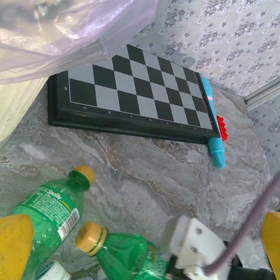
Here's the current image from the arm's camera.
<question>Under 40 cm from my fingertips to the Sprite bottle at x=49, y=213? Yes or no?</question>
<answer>yes</answer>
